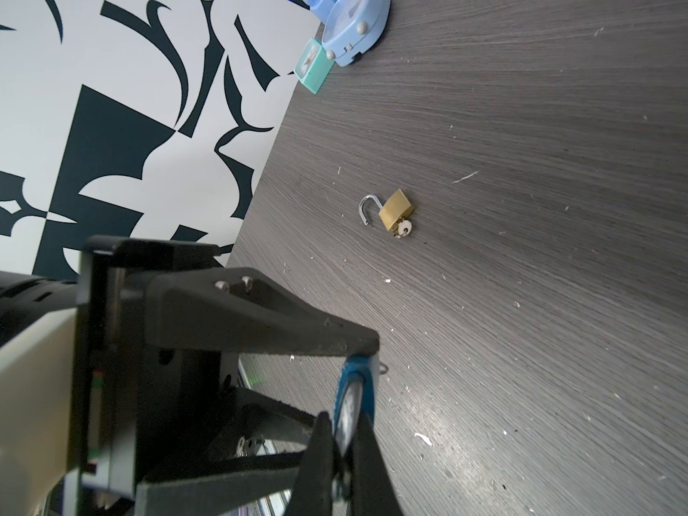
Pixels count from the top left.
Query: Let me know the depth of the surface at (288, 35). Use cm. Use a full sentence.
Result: Relative to the camera, the surface at (288, 35) sits at a depth of 57.9 centimeters.
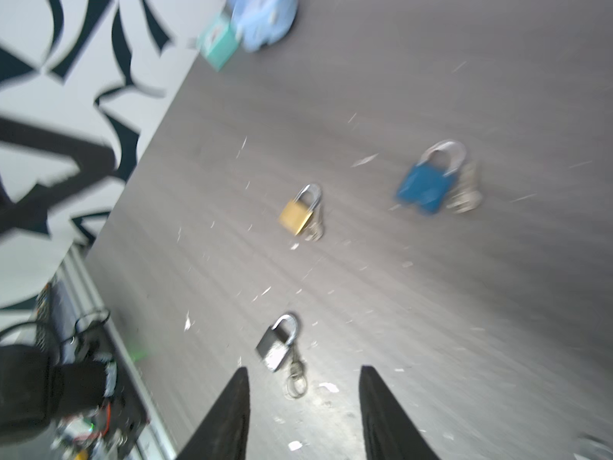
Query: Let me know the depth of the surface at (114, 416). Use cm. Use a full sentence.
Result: Relative to the camera, the surface at (114, 416) sits at a depth of 33.8 centimeters.
